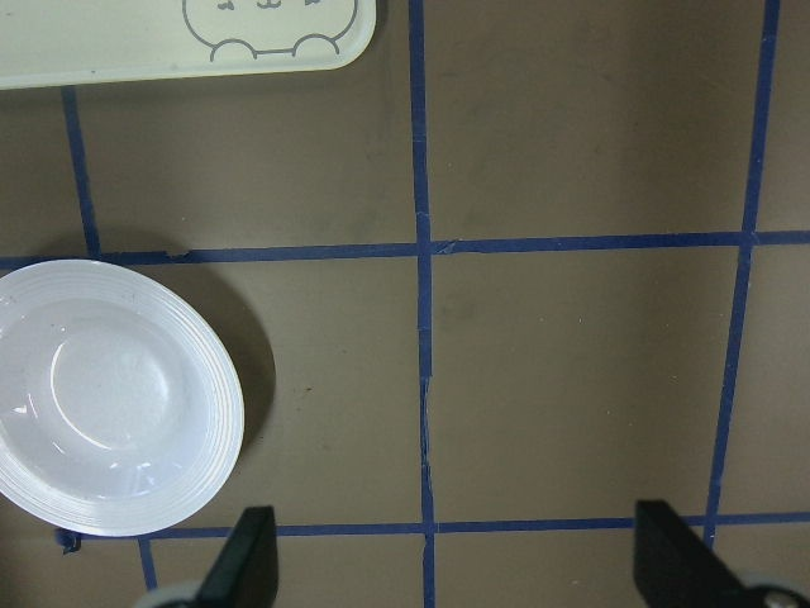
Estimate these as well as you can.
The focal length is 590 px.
Looking down the gripper's axis, the fingertips are behind the plate at column 122, row 414 by 0.299 meters.
To be in line with the plate at column 122, row 414, the fingertips should slide 0.239 meters left.
